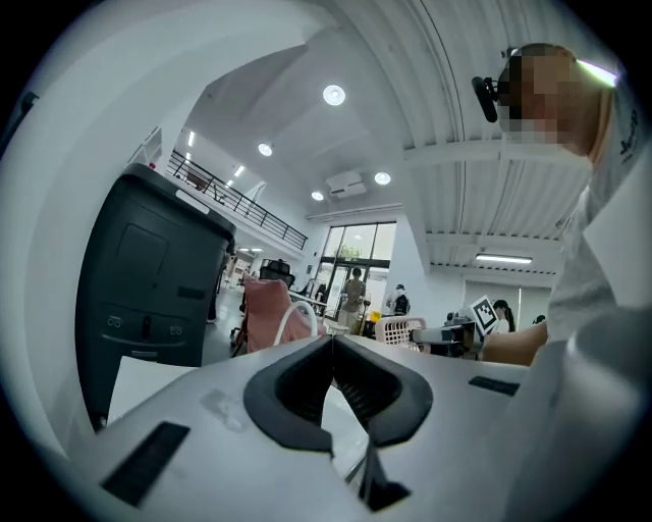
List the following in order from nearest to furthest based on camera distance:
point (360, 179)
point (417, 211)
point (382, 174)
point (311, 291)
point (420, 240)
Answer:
1. point (417, 211)
2. point (420, 240)
3. point (382, 174)
4. point (360, 179)
5. point (311, 291)

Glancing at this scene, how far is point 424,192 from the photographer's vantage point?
1876 mm

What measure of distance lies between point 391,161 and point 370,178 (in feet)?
12.73

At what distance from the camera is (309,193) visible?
20.925 feet

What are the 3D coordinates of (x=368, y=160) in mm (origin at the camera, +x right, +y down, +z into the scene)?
(1202, -3050, 4142)

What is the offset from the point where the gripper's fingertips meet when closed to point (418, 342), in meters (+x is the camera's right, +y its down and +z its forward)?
(0.161, 0.101, 0.137)

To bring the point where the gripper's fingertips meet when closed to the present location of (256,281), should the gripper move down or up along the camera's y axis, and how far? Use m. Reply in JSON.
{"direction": "down", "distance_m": 0.099}

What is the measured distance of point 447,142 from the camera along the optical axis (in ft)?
3.63

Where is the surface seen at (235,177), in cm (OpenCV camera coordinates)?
(-349.3, -311.1, 487.7)

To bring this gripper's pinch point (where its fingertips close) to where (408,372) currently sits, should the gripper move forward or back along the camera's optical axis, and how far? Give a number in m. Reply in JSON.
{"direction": "back", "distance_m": 0.056}

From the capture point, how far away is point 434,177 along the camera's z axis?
1599 mm

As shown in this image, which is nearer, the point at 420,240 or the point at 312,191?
the point at 420,240

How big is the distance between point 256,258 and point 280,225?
5.705ft

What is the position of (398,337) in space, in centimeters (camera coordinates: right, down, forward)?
(13.1, 14.5, 25.6)

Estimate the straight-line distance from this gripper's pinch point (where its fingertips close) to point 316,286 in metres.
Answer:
6.56

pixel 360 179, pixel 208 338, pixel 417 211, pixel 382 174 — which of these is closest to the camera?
pixel 208 338

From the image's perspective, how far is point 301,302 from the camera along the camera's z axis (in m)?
0.45

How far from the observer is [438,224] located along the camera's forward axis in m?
2.43

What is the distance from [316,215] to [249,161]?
3.69 m

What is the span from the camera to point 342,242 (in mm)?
6803

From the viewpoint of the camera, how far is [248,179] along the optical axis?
526.2 cm

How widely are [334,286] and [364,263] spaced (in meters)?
1.53

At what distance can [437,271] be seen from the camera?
401.2 centimetres

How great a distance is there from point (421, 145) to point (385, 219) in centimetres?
477.6

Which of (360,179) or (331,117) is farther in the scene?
(360,179)

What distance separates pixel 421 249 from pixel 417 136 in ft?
8.03

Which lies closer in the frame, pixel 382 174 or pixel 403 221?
pixel 382 174
